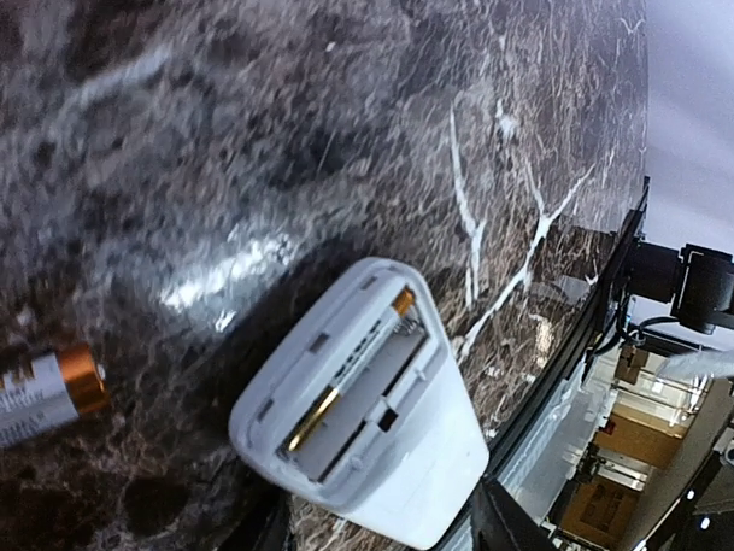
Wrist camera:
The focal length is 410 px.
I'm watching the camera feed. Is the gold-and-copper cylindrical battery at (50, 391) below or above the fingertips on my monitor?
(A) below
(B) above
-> B
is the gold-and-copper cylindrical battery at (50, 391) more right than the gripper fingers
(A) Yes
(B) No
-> B
